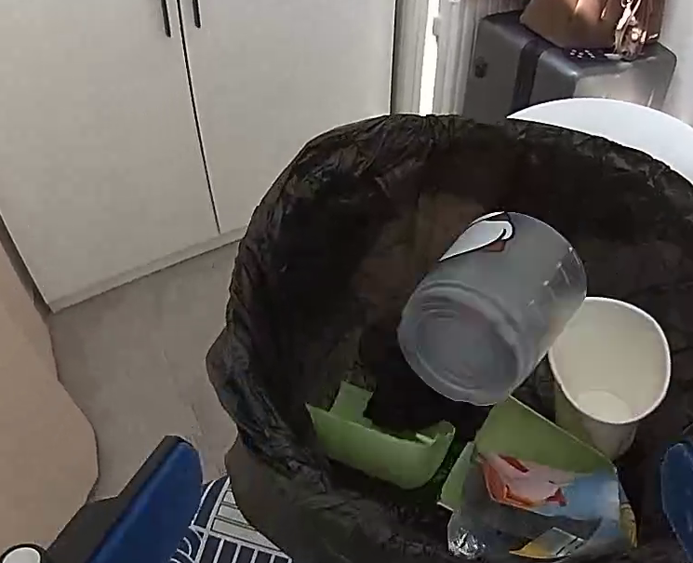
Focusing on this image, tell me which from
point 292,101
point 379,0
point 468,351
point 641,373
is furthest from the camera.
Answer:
point 292,101

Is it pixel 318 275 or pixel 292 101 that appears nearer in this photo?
pixel 318 275

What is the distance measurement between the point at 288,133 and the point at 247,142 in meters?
0.11

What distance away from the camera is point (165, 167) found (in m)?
1.26

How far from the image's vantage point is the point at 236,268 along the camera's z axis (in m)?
0.22

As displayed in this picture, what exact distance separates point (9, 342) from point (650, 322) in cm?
100.5

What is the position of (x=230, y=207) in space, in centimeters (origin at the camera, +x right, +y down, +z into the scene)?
(-29.8, -18.5, 143.5)

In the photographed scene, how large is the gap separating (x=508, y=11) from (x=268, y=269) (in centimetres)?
108.5

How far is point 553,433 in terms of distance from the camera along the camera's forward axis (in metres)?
0.29

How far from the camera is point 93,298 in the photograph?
1409mm

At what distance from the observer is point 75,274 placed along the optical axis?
1330 mm

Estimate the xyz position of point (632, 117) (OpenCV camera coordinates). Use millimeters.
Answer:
(295, -174, 531)

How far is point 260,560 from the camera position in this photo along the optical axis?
0.31m

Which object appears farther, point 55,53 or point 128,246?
point 128,246

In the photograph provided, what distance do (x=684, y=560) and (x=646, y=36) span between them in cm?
113.4

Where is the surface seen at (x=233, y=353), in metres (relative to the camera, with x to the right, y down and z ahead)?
(-0.039, 0.024, 0.193)

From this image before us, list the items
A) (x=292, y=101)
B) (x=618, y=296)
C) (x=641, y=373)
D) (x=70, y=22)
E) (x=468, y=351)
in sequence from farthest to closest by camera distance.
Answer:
(x=292, y=101)
(x=70, y=22)
(x=618, y=296)
(x=641, y=373)
(x=468, y=351)

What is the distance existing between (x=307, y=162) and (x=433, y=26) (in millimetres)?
1063

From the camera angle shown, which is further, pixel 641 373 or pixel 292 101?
pixel 292 101

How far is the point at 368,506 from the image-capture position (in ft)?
0.51

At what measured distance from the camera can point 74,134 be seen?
42.98 inches

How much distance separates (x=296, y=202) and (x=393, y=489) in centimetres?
16.1

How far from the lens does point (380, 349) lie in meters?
0.35
